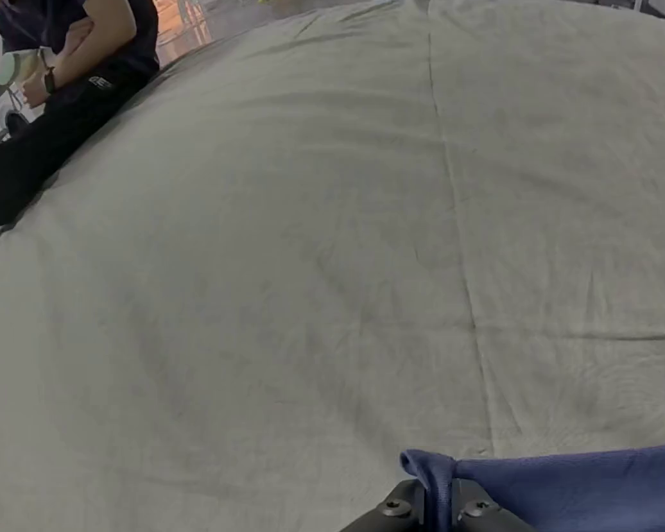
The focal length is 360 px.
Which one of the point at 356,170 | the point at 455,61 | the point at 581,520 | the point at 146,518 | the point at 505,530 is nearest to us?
the point at 505,530

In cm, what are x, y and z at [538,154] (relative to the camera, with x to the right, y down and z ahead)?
(12.7, -7.8, 20.5)

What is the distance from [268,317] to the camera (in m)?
0.178

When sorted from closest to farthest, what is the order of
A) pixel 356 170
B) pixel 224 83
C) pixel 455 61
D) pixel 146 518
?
1. pixel 146 518
2. pixel 356 170
3. pixel 455 61
4. pixel 224 83

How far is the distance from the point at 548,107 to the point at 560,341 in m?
0.212

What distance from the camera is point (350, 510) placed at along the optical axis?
0.111 meters

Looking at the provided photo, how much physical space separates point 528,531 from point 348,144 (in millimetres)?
252

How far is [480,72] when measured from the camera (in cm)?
30.1

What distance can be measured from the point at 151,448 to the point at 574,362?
19.7cm

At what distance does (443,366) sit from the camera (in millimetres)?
136

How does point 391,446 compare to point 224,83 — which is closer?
point 391,446

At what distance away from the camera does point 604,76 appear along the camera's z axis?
0.271m

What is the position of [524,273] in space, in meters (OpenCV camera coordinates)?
(0.087, 0.001, 0.153)

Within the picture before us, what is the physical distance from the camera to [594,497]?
0.083 meters

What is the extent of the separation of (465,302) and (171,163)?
1.011ft

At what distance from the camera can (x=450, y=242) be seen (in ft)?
0.575

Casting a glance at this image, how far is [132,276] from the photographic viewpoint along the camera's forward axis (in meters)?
0.240

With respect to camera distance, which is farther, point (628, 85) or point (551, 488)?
point (628, 85)

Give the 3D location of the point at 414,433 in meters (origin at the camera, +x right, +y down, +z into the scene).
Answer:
(0.029, 0.062, 0.123)

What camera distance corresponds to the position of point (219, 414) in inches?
6.02

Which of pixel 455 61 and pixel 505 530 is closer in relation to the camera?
pixel 505 530

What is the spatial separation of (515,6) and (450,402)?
663 mm

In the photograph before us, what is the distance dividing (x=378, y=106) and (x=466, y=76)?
0.094 metres
